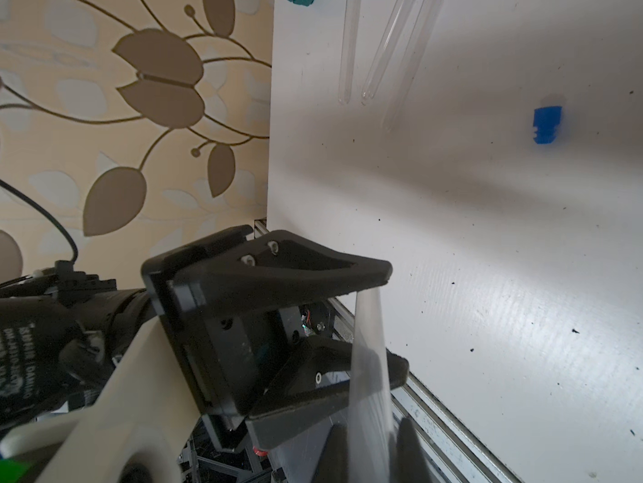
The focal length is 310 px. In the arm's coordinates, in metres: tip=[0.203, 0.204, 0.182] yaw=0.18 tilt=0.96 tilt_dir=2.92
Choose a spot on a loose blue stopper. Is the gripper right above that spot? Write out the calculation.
Loose blue stopper: pixel (548, 124)
Spot straight below the gripper: (579, 325)
Gap right in the image ≈ -0.026 m
Gap up in the image ≈ 0.123 m
Image right, in the arm's axes = (cos(yaw), sin(yaw)) = (cos(0.18), sin(0.18)) = (0.984, 0.179)
Image up, in the arm's axes = (-sin(yaw), cos(yaw)) = (-0.179, 0.984)
Move = gap right × image right + gap up × image up = -0.026 × (0.984, 0.179) + 0.123 × (-0.179, 0.984) = (-0.048, 0.116) m
Goal = tip + move = (0.203, 0.204) + (-0.048, 0.116) = (0.155, 0.320) m
Length of the move = √((-0.048)² + 0.116²) = 0.126 m
Lined up (within 0.02 m)? 0.126 ≥ 0.02, so no
